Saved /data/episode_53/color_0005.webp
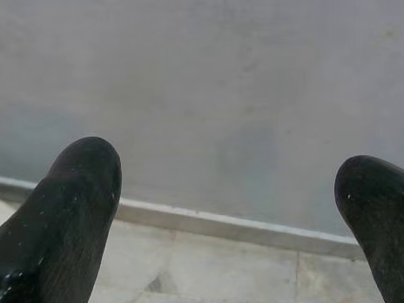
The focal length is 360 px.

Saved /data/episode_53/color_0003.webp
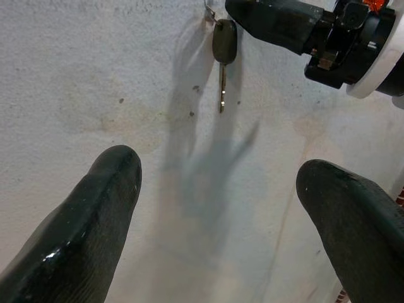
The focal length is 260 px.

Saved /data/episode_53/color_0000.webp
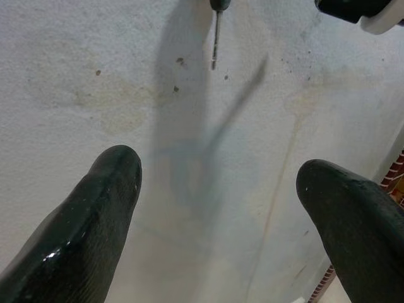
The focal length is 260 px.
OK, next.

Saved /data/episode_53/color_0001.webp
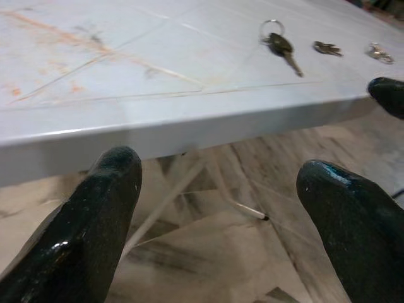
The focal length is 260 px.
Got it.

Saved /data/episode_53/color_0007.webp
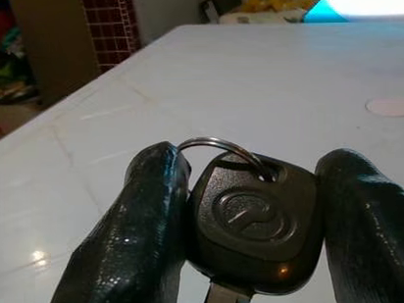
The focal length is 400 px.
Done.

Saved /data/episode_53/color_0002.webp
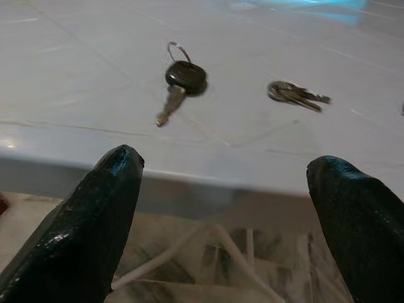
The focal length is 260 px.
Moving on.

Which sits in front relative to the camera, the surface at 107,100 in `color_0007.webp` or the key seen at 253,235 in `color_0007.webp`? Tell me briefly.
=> The key seen at 253,235 in `color_0007.webp` is in front.
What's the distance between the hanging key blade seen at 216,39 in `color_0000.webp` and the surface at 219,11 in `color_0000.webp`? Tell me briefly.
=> That's roughly 25 mm.
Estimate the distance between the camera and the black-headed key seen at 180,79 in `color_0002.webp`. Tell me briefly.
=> It's roughly 212 mm from the lens.
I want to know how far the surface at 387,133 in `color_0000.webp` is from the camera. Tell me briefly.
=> Its depth is about 501 mm.
